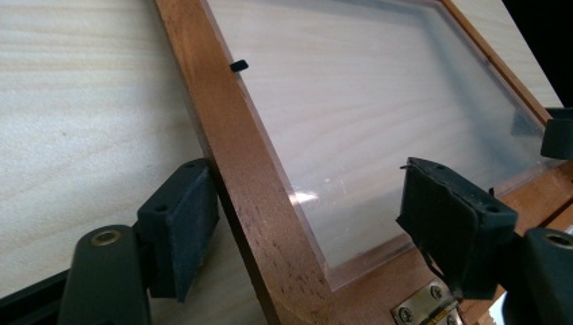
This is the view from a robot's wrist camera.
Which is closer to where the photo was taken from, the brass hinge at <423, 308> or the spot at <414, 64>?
I'd say the brass hinge at <423, 308>.
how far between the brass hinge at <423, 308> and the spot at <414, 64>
Best guess: 21.0 cm.
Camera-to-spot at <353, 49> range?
Somewhere near 20.1 cm.
